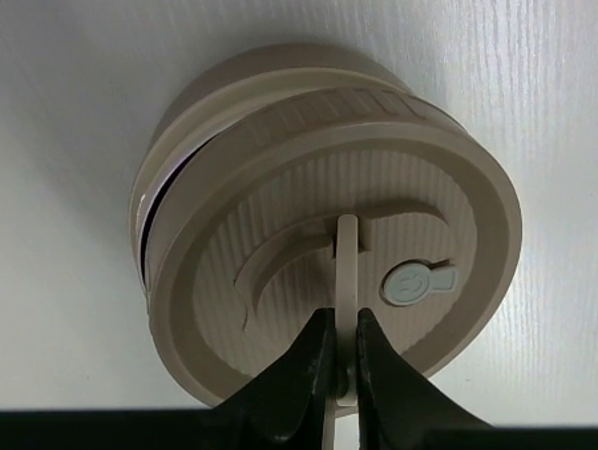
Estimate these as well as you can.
Input: Can you tell how far pixel <32, 205> is from the camera? (in inches)
Output: approximately 8.1 inches
Input: Tell me: pixel <581, 165> or pixel <215, 225>, which is nearer the camera?
Output: pixel <215, 225>
Input: Is pixel <492, 373> set back farther from the camera than pixel <291, 313>?
Output: yep
Input: Measure the straight-line distance from pixel <581, 165> to pixel <215, 225>. (in inches)
Output: approximately 6.8 inches
Input: Ranking pixel <156, 306> and pixel <472, 100> by distance from the camera, which comes out farther?
Output: pixel <472, 100>
Input: distance from pixel <492, 373> to pixel <156, 306>? (in inches)
Output: approximately 8.9 inches
Input: In three-dimensional space, how far apart are pixel <291, 313> and pixel <32, 205>? (in inches)
Output: approximately 4.6 inches
